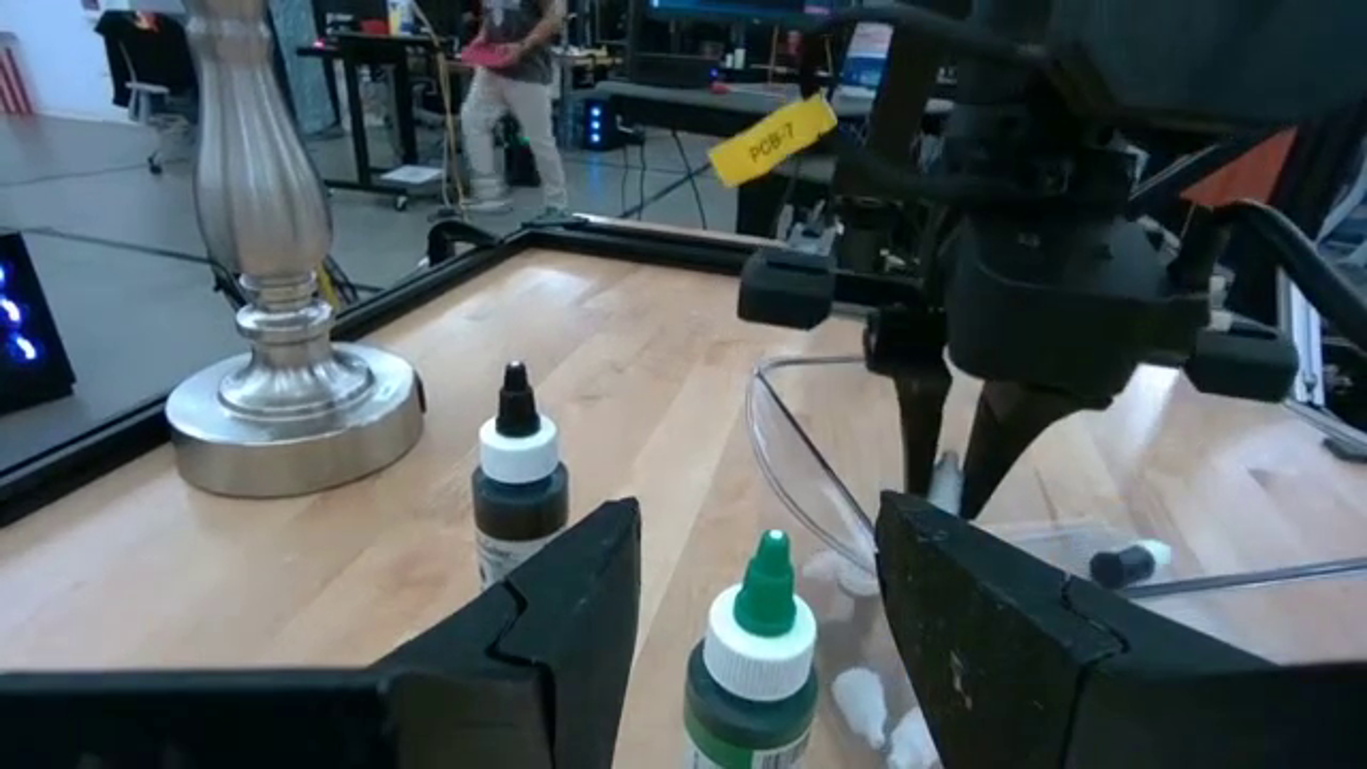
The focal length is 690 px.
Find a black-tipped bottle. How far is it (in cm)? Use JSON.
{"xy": [520, 481], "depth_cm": 23.8}
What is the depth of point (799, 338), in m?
0.586
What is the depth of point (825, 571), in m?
0.329
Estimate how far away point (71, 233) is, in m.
2.960
